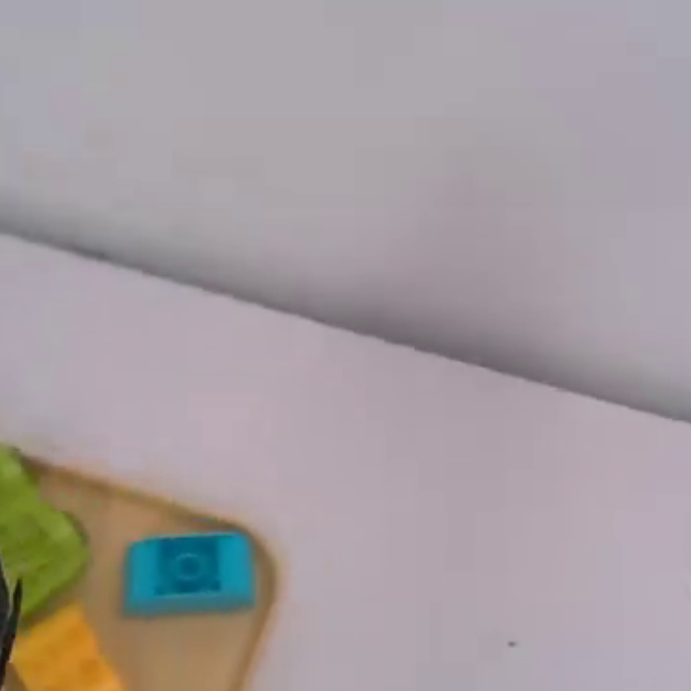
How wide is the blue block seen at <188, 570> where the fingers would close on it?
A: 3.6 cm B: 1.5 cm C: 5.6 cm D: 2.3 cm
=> A: 3.6 cm
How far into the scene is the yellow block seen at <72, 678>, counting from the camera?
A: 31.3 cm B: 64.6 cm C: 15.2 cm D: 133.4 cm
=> A: 31.3 cm
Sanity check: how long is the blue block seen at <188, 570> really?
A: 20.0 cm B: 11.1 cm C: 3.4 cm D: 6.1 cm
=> D: 6.1 cm
